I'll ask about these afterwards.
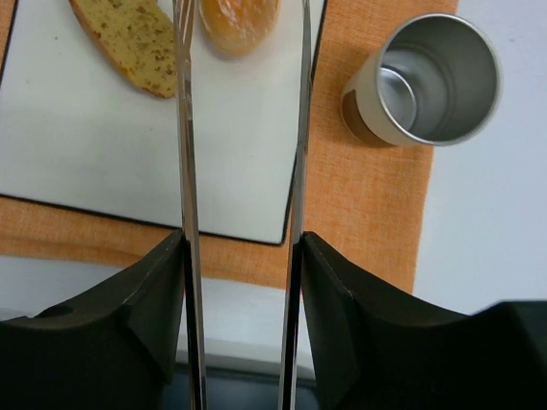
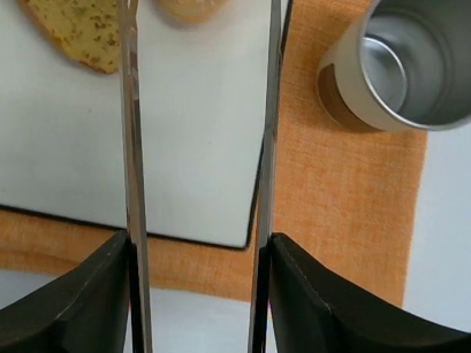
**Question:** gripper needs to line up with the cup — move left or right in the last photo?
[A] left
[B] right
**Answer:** B

